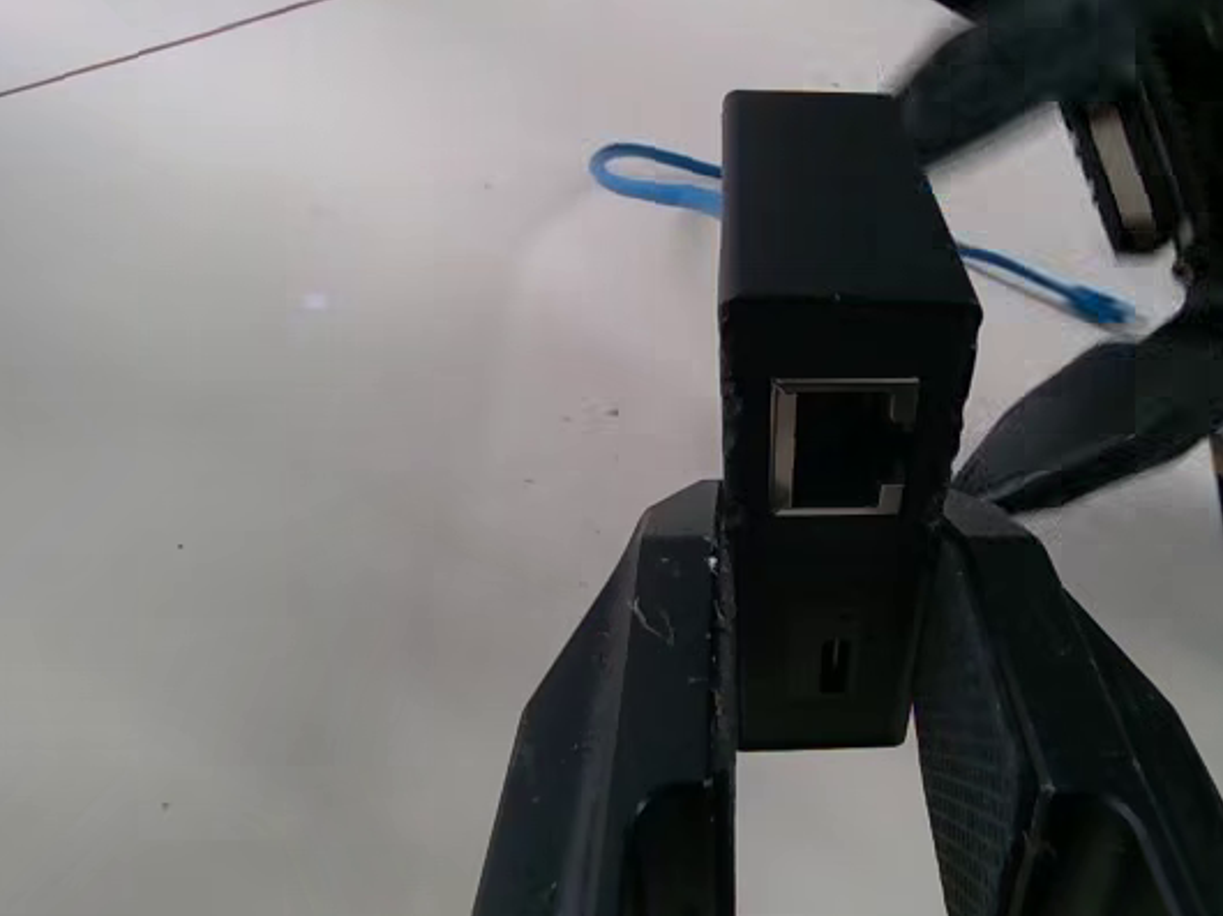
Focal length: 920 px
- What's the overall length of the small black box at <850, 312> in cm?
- around 7.1cm
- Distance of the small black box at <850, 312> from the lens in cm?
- It's 7.3cm away.
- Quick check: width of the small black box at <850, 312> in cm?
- About 2.0cm, judging by the image.
